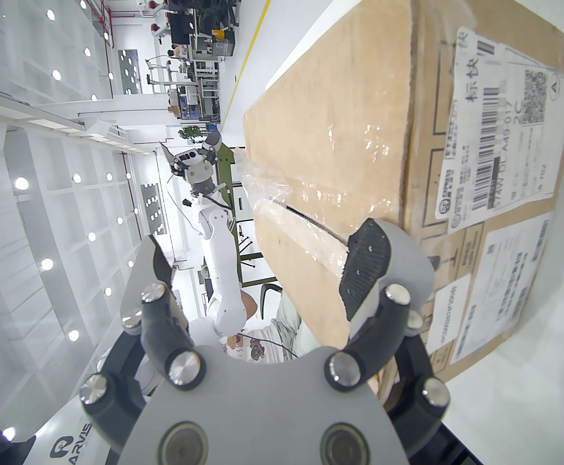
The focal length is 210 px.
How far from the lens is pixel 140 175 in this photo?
6864 mm

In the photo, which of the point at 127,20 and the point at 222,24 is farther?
the point at 127,20

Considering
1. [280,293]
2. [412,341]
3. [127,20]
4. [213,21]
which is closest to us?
[412,341]

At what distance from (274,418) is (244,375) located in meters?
0.013

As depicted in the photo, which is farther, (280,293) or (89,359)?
(89,359)

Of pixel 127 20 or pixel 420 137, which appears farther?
pixel 127 20

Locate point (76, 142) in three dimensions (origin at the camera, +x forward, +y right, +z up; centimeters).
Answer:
(516.4, -516.9, 213.4)

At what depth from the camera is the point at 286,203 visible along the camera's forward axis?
21.5cm

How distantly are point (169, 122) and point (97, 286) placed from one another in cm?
463.5

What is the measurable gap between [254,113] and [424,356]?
0.279 m

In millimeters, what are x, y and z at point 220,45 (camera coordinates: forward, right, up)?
(3323, -898, 2978)

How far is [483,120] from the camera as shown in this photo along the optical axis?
81 mm

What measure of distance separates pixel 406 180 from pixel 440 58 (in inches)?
1.75

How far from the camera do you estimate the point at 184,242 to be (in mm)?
6660

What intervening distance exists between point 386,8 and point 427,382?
0.415 feet

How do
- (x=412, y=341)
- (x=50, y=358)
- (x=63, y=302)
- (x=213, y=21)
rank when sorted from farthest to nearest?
(x=63, y=302) → (x=50, y=358) → (x=213, y=21) → (x=412, y=341)

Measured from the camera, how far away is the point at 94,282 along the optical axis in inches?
198.92

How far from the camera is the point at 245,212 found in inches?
81.75

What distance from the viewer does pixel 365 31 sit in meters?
0.081

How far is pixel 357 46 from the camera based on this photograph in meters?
0.086

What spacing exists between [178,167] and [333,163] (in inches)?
17.67

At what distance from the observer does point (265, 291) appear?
1143 mm

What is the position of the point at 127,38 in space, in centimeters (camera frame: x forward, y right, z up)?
(507.1, -386.6, 489.5)
